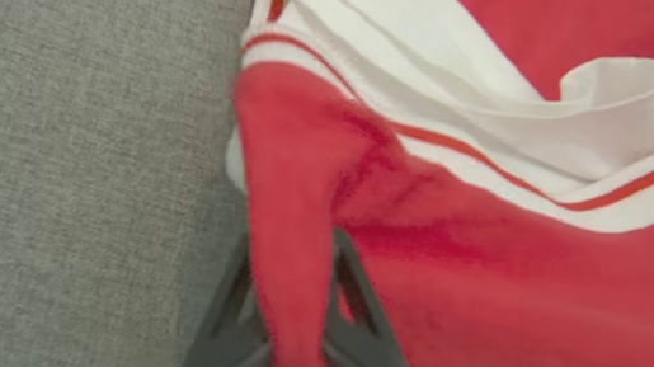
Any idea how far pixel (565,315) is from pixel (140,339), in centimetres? ~10.2 centimetres
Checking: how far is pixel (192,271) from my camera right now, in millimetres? ~143 millimetres
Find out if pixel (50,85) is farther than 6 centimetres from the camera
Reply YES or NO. YES
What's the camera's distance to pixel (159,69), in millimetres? ~159 millimetres
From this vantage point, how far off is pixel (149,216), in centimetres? ~14.4 centimetres
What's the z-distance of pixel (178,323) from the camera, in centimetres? ~13.8 centimetres
